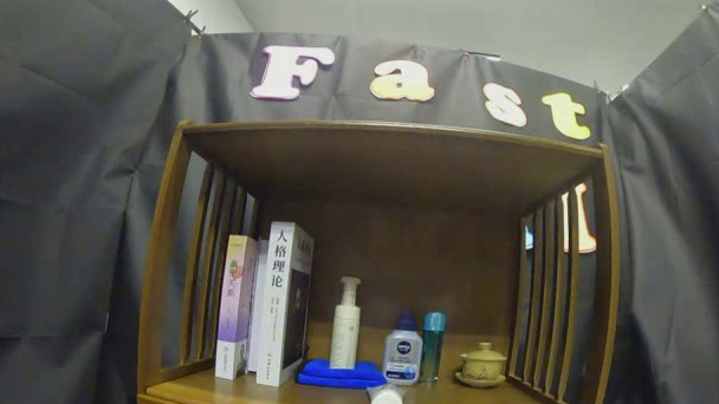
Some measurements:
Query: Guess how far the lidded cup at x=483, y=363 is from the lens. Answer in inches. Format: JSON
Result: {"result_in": 22.3}
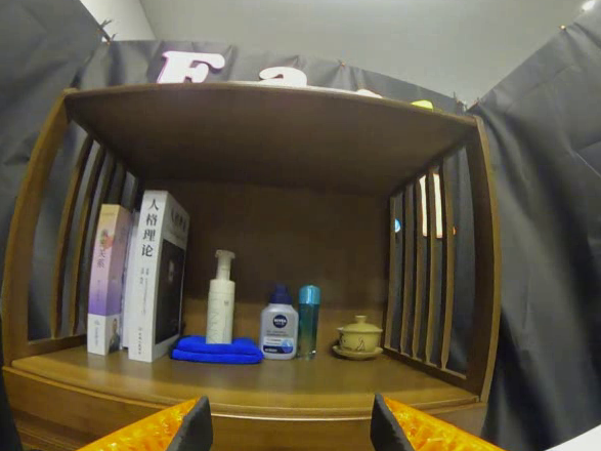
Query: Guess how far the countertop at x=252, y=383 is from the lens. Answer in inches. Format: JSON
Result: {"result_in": 13.6}
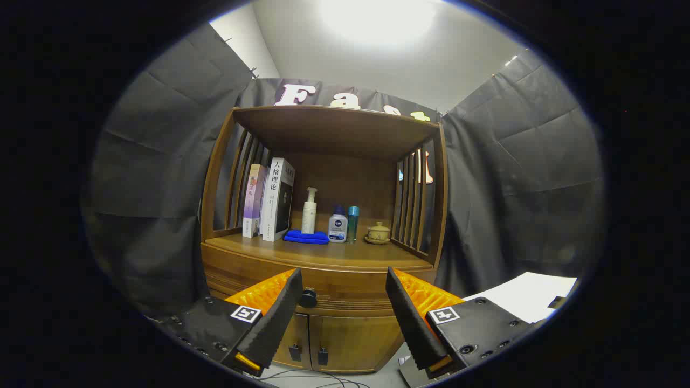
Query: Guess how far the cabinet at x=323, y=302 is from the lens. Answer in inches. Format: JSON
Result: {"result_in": 11.8}
